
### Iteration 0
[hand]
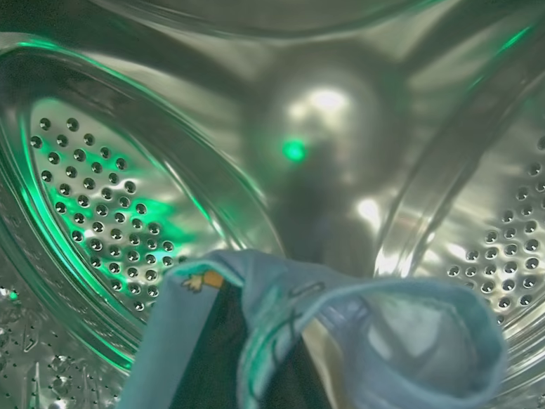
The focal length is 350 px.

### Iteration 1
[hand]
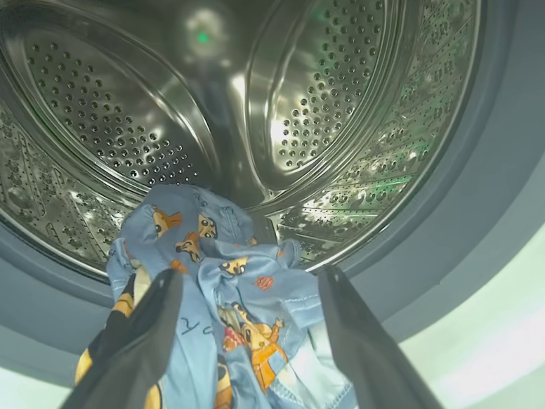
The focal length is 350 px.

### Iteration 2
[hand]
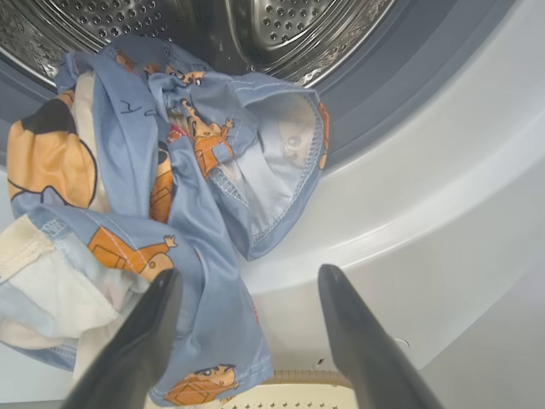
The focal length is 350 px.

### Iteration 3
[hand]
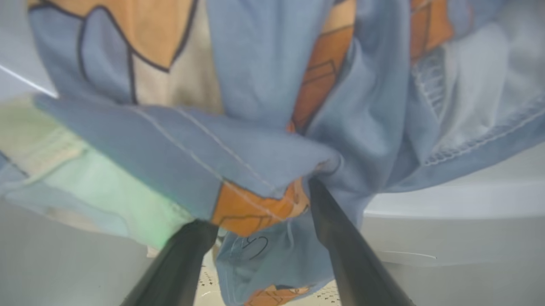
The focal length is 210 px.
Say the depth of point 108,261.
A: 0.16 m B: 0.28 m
B
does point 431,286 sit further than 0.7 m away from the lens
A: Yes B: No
B
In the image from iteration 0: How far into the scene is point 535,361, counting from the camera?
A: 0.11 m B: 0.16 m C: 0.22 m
C
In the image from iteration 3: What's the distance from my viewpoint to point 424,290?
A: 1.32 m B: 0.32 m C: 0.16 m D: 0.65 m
B
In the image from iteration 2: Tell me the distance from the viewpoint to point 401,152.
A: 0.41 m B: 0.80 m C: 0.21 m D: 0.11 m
C
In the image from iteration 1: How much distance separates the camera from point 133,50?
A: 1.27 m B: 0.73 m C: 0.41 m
C
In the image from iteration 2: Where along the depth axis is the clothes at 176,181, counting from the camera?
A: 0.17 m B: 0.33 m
A
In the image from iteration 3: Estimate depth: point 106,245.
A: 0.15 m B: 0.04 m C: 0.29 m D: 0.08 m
C
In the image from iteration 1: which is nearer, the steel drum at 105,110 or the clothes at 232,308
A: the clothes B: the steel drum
A
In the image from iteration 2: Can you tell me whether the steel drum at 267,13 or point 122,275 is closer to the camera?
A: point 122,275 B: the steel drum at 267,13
A
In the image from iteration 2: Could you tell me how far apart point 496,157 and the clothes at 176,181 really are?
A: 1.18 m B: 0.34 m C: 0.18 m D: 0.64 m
C
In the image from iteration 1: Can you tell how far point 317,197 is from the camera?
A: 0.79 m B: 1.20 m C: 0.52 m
C
